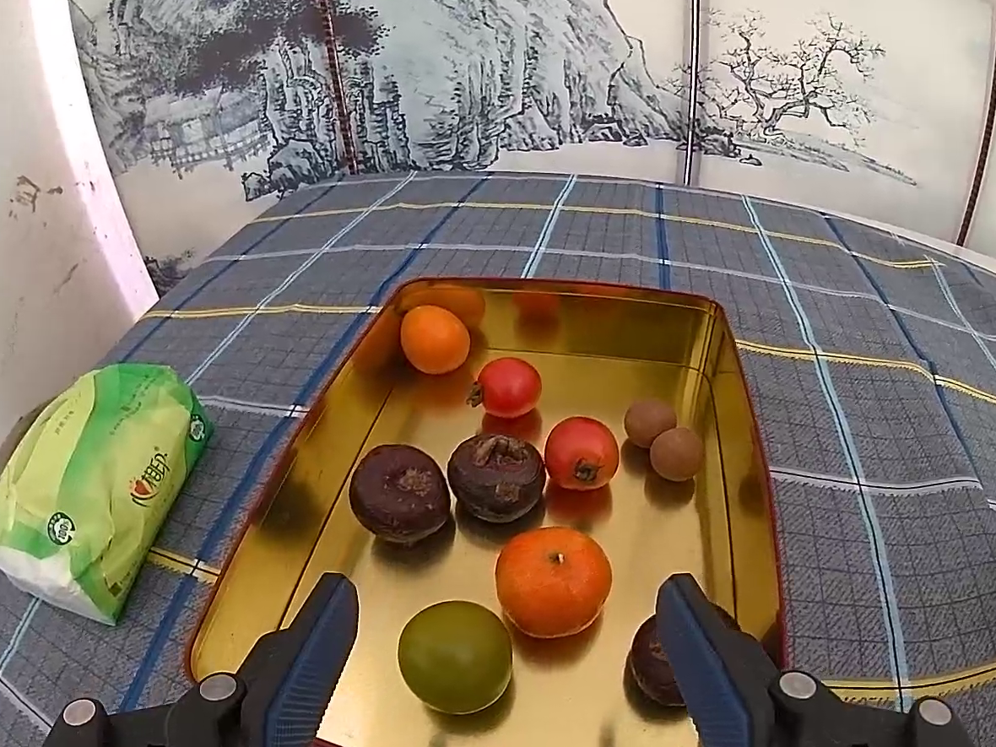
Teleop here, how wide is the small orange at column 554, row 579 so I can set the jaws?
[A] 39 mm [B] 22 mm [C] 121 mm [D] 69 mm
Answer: [A] 39 mm
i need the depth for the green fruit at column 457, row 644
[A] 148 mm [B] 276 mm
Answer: [A] 148 mm
